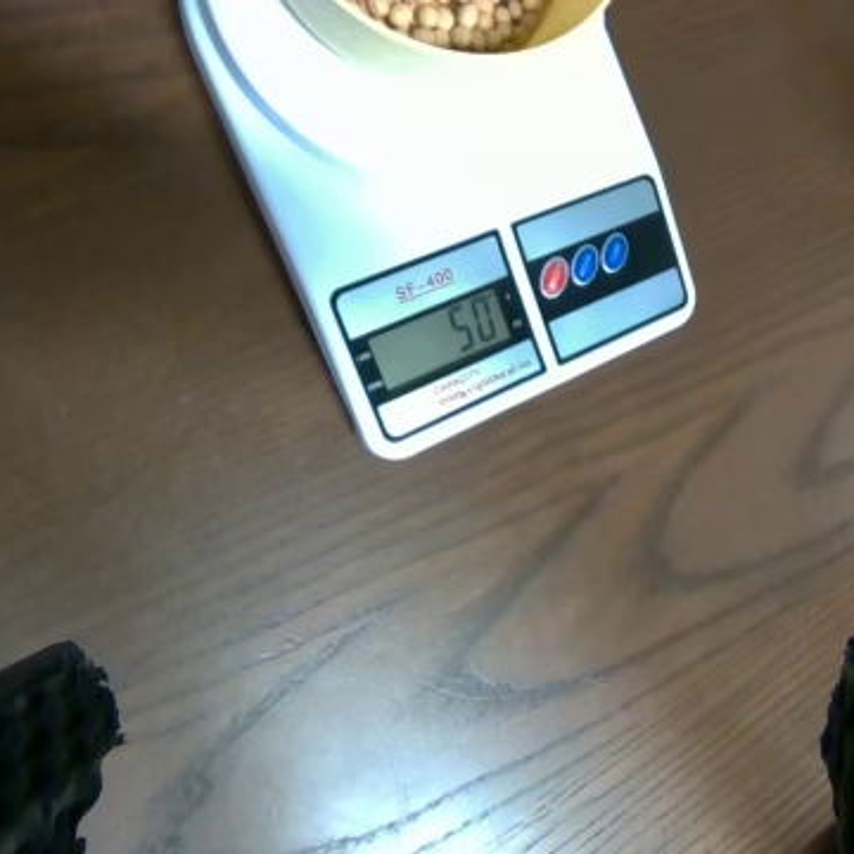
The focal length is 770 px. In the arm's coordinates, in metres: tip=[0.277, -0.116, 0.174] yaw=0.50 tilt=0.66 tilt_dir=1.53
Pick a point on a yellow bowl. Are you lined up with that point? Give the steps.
Yellow bowl: at (361, 39)
Spot straight below the gripper: (273, 574)
Offset right in the image ~ 0.008 m
Offset up in the image ~ 0.151 m
Image right, in the arm's axes = (cos(yaw), sin(yaw)) = (cos(0.50), sin(0.50)) = (0.878, 0.479)
Image up, in the arm's axes = (-sin(yaw), cos(yaw)) = (-0.479, 0.878)
Move = offset right * image right + offset up * image up = 0.008 * (0.878, 0.479) + 0.151 * (-0.479, 0.878) = (-0.065, 0.136) m
New position = tip + move = (0.277, -0.116) + (-0.065, 0.136) = (0.212, 0.020) m
Length of the move = sqrt((-0.065)**2 + 0.136**2) = 0.151 m
Lined up (within 0.02 m)? 0.151 >= 0.02, so no
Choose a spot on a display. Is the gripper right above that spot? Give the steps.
Display: at (456, 330)
Spot straight below the gripper: (273, 574)
Offset right in the image ~ 0.058 m
Offset up in the image ~ 0.086 m
Image right, in the arm's axes = (cos(yaw), sin(yaw)) = (cos(0.50), sin(0.50)) = (0.878, 0.479)
Image up, in the arm's axes = (-sin(yaw), cos(yaw)) = (-0.479, 0.878)
Move = offset right * image right + offset up * image up = 0.058 * (0.878, 0.479) + 0.086 * (-0.479, 0.878) = (0.010, 0.103) m
New position = tip + move = (0.277, -0.116) + (0.010, 0.103) = (0.287, -0.013) m
Length of the move = sqrt(0.010**2 + 0.103**2) = 0.103 m
Lined up (within 0.02 m)? 0.103 >= 0.02, so no
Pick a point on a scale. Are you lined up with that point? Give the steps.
Scale: at (461, 188)
Spot straight below the gripper: (273, 574)
Offset right in the image ~ 0.056 m
Offset up in the image ~ 0.134 m
Image right, in the arm's axes = (cos(yaw), sin(yaw)) = (cos(0.50), sin(0.50)) = (0.878, 0.479)
Image up, in the arm's axes = (-sin(yaw), cos(yaw)) = (-0.479, 0.878)
Move = offset right * image right + offset up * image up = 0.056 * (0.878, 0.479) + 0.134 * (-0.479, 0.878) = (-0.015, 0.144) m
New position = tip + move = (0.277, -0.116) + (-0.015, 0.144) = (0.262, 0.028) m
Length of the move = sqrt((-0.015)**2 + 0.144**2) = 0.145 m
Lined up (within 0.02 m)? 0.145 >= 0.02, so no
